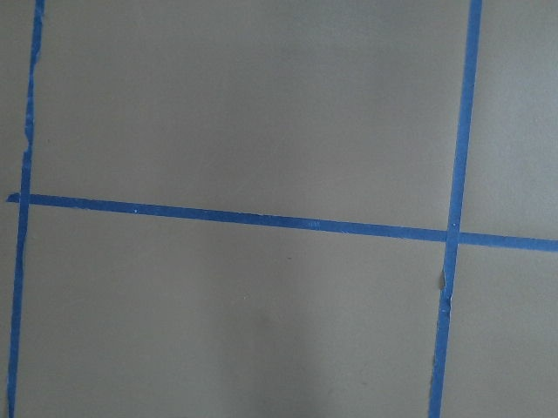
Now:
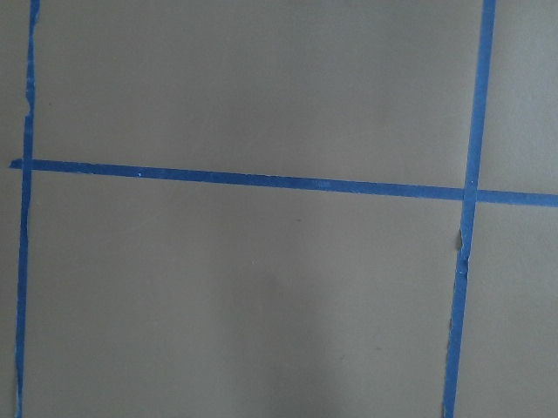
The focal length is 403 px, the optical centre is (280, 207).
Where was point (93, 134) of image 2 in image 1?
[91, 171]
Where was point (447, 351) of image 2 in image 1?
[431, 386]
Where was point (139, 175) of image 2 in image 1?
[134, 211]
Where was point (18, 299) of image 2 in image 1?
[12, 330]
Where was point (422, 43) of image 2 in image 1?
[408, 93]
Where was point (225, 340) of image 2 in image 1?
[216, 373]
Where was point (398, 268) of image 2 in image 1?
[384, 306]
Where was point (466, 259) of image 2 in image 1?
[449, 298]
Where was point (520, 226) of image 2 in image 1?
[500, 268]
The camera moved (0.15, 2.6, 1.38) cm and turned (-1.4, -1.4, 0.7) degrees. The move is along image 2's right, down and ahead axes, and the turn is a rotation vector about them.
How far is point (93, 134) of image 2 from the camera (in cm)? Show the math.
Same point in image 1: (91, 171)
Lens distortion: small
Corrected for the turn = (91, 171) rotated by (1.4, 1.4, -0.7) degrees = (102, 164)
Disparity in y = 164 - 134 = 30 px
Pixels from centre = 164 - 207 = -43 px
Depth = (focal length * move down - pixels from centre * move ahead) / disparity = (403 * 2.6 - (-43) * 1.38) / 30 = (1047.8 - (-59.34)) / 30 = 1107.14 / 30 = 36.9 cm
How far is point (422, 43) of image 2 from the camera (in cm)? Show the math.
Same point in image 1: (408, 93)
Lens distortion: small
Corrected for the turn = (408, 93) rotated by (1.4, 1.4, -0.7) degrees = (418, 80)
Disparity in y = 80 - 43 = 37 px
Pixels from centre = 80 - 207 = -127 px
Depth = (focal length * move down - pixels from centre * move ahead) / disparity = (403 * 2.6 - (-127) * 1.38) / 37 = (1047.8 - (-175.26)) / 37 = 1223.06 / 37 = 33.1 cm
